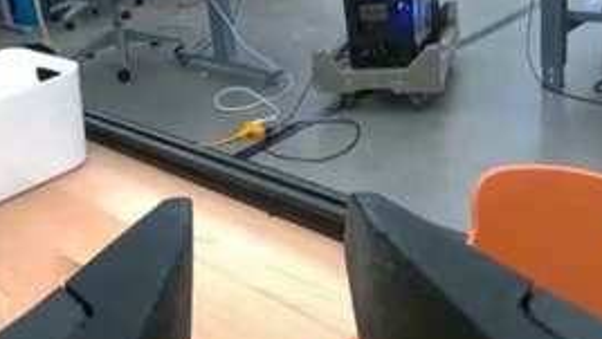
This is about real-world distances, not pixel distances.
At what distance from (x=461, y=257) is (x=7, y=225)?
1.582 ft

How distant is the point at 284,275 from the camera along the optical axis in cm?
42.4

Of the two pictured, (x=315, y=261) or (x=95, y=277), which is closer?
(x=95, y=277)

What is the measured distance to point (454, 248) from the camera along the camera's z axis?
0.09 m

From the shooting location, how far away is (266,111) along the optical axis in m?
2.94

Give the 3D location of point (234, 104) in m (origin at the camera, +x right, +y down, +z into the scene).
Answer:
(-0.287, -0.276, 3.057)

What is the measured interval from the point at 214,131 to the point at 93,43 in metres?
1.45

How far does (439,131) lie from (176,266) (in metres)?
2.58

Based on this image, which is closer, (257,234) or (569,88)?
(257,234)

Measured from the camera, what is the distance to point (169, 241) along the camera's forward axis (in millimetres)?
85

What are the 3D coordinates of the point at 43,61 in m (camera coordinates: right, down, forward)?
(-0.224, -0.093, 0.605)

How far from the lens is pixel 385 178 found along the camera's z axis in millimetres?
2327

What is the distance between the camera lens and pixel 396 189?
2.26m

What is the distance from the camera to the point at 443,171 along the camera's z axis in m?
2.33

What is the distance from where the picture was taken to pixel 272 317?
1.278 ft

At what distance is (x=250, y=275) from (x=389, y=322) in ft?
1.12

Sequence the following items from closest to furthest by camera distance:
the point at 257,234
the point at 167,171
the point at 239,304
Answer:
the point at 239,304 < the point at 257,234 < the point at 167,171

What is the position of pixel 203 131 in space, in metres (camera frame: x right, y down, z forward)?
(-0.392, -0.151, 2.853)

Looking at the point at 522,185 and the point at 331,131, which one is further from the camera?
the point at 331,131

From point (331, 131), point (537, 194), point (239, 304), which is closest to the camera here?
point (537, 194)

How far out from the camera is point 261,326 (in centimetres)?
38.5

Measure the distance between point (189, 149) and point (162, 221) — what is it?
477 mm
